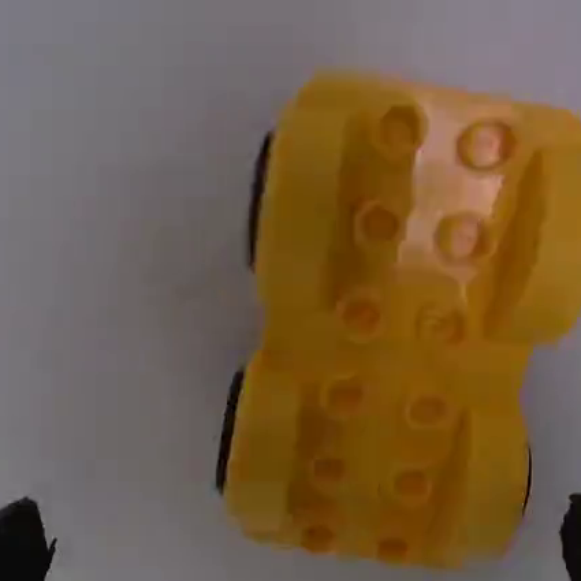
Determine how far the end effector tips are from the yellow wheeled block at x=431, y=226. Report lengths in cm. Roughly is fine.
6cm.
